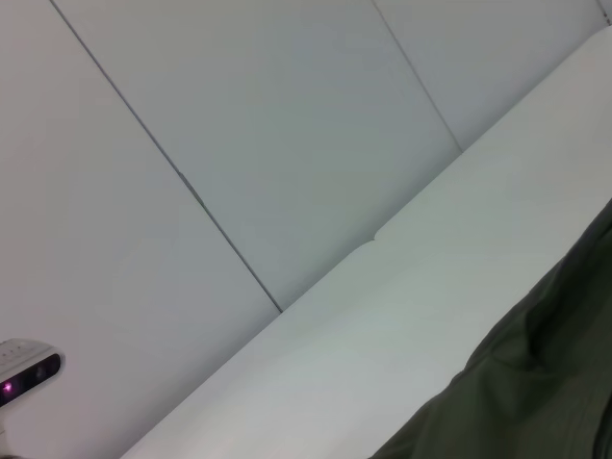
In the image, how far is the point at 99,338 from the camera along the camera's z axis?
78.1 cm

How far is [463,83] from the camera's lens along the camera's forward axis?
1.00 metres

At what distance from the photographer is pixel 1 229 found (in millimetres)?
732

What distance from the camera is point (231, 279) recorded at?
84.8 cm

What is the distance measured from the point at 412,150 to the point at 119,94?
1.428 feet

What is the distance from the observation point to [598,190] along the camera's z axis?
1.964 feet

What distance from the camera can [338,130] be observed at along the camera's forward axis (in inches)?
35.84

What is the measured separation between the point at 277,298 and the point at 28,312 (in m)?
0.31

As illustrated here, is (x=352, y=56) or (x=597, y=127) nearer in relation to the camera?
(x=597, y=127)

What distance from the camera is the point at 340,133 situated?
91.1 centimetres

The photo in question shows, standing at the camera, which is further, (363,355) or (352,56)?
(352,56)

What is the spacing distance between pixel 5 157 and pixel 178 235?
217mm

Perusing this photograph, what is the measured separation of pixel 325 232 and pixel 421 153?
20.5cm

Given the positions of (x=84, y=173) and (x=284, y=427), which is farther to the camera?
(x=84, y=173)

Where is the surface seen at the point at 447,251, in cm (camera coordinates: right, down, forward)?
(15.6, 2.4, 69.6)

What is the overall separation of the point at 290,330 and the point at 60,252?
0.29 meters

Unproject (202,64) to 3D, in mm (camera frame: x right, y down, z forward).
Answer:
(-135, -215, 824)

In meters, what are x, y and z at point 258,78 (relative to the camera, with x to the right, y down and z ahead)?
(-0.064, -0.205, 0.857)

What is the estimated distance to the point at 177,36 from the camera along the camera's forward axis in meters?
0.81

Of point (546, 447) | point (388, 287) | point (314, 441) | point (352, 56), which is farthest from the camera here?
point (352, 56)

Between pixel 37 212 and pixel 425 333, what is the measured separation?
1.541ft

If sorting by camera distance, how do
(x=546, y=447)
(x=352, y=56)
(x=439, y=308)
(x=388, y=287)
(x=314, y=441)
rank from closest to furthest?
(x=546, y=447), (x=314, y=441), (x=439, y=308), (x=388, y=287), (x=352, y=56)

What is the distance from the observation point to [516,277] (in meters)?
0.56
